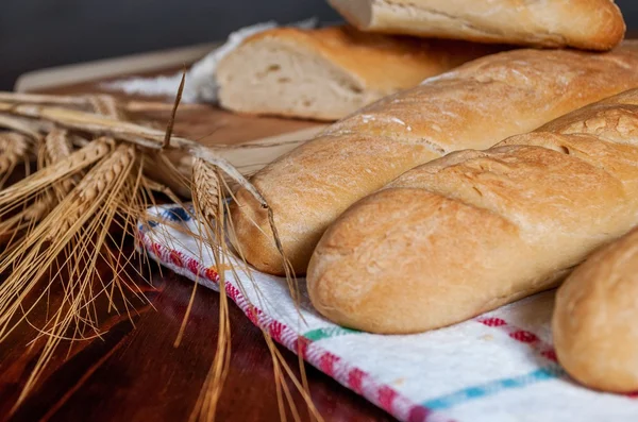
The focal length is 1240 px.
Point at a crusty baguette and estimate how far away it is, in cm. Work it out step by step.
Location: (331, 69)
Edge pixels: (218, 82), (501, 48)
Apparent size = √((501 - 218)² + (82 - 48)²) = 285 px
True size ≈ 18.1 cm
Distance = focal length · true size / apparent size = 1240 · 18.1 / 285 = 78.8 cm
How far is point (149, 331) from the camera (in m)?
0.555
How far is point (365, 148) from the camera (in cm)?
60.2
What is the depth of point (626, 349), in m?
0.480
